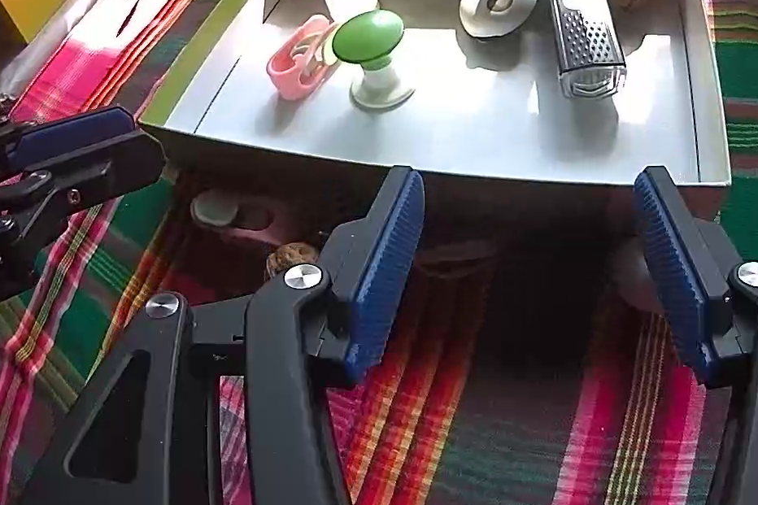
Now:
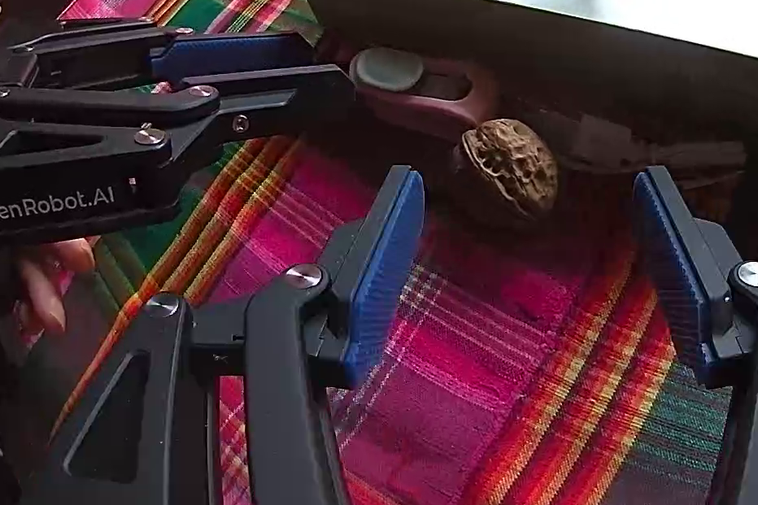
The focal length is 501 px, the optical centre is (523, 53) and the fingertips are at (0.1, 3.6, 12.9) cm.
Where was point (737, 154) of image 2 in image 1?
[487, 249]
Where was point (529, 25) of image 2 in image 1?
[303, 167]
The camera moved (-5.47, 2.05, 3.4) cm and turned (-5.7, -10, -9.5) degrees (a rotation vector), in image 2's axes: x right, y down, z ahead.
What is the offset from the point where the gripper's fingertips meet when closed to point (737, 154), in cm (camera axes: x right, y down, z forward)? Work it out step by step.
Match in image 1: (487, 249)
Lens distortion: too large to triangulate
Depth ≈ 12.9 cm
Right of the camera ≈ 6.0 cm
Down from the camera ≈ 2.8 cm
Offset = (right, down, depth) - fingertips = (6.0, 2.8, 12.9) - (0.1, 3.6, 12.9) = (5.9, -0.8, 0.0) cm
Would the fingertips close on that exact spot? no
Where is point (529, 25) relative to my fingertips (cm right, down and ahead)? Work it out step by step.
Match in image 1: (303, 167)
Lens distortion: too large to triangulate
Depth ≈ 14.4 cm
Right of the camera = (x - centre x) * depth / focal length = (529 - 523) * 14.4 / 501 = 0.2 cm
Down from the camera = (y - centre y) * depth / focal length = (25 - 53) * 14.4 / 501 = -0.8 cm
Offset = (right, down, depth) - fingertips = (0.2, -0.8, 14.4) - (0.1, 3.6, 12.9) = (0.1, -4.4, 1.5) cm
Would the fingertips close on that exact spot? no
